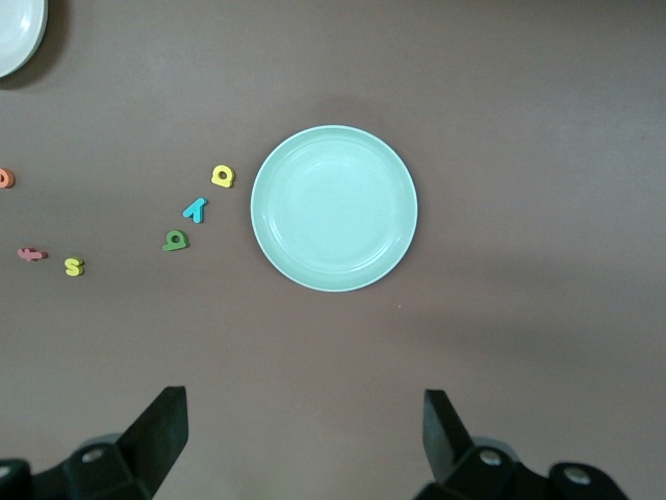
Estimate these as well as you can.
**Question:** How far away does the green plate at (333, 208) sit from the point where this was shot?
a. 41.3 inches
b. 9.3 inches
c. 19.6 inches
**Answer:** c. 19.6 inches

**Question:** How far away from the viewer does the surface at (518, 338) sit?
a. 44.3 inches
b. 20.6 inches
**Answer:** b. 20.6 inches

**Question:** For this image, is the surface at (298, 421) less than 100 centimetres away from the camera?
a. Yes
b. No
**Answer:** a. Yes

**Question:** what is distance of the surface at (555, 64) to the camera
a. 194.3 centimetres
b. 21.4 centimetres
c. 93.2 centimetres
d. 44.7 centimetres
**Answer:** d. 44.7 centimetres

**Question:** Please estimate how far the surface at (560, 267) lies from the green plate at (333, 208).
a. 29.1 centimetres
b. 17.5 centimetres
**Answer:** a. 29.1 centimetres

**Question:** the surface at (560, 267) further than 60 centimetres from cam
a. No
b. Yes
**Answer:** a. No

